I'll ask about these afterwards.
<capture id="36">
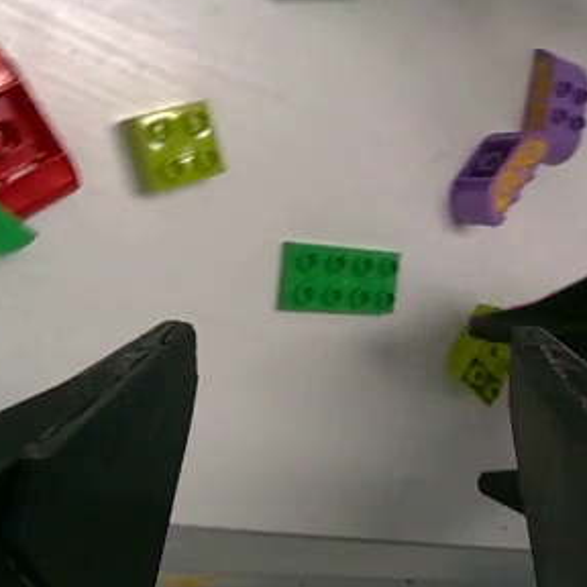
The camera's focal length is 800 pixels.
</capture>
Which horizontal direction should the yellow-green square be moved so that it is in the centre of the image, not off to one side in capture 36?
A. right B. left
A
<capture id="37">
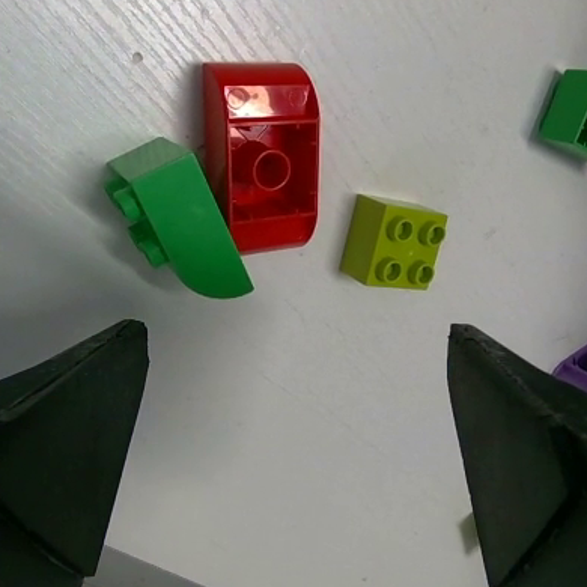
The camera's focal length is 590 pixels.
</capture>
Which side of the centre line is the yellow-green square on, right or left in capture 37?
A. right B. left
A
